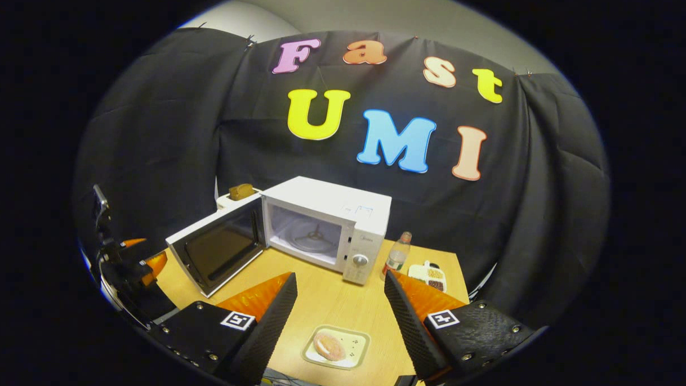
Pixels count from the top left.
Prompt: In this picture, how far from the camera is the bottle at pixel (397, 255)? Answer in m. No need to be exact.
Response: About 0.52 m.

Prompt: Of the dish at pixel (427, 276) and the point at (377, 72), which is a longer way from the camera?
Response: The point at (377, 72) is farther.

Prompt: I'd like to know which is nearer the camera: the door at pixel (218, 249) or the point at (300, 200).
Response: Going with the door at pixel (218, 249).

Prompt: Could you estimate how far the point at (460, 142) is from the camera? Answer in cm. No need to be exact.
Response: 73 cm or so.

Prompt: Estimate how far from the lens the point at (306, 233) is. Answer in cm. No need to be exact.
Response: Looks like 67 cm.

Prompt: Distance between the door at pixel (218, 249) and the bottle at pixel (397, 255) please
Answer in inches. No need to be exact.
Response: About 21 in, straight-line.

